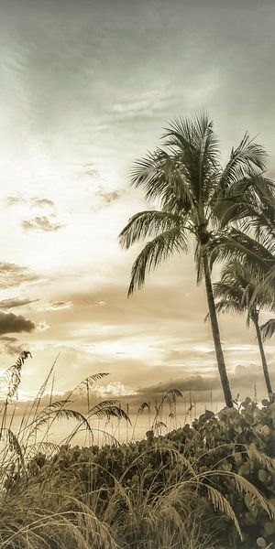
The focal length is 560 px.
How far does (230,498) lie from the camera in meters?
4.43

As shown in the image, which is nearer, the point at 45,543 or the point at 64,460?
the point at 45,543

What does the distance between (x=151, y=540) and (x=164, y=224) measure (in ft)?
32.6

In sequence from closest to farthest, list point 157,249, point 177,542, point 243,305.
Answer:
point 177,542, point 157,249, point 243,305

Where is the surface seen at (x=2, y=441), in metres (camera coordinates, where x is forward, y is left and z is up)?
(4.31, 1.03, -1.28)

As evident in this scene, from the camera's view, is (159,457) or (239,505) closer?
(239,505)

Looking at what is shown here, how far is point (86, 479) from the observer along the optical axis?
17.8ft

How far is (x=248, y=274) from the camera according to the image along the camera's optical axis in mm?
16859

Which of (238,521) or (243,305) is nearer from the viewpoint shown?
(238,521)

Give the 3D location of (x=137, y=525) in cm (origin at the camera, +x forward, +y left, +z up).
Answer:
(416, 0, -186)

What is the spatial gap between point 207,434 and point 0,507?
2048mm

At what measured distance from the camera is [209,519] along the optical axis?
14.5 feet

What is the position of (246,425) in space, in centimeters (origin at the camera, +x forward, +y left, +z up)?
(486, -94, -130)

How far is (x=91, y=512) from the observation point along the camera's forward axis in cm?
368

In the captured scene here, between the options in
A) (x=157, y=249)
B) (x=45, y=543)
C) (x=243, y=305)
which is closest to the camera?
(x=45, y=543)

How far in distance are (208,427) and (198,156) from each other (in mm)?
10263

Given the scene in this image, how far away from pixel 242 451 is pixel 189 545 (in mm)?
962

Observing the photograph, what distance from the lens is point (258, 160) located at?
47.2 feet

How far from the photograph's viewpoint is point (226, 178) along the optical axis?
561 inches

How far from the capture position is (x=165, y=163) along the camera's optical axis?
1359 centimetres

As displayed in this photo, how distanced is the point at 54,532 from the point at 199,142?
12262mm

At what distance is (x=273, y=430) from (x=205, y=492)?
763mm

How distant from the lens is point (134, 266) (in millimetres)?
13062
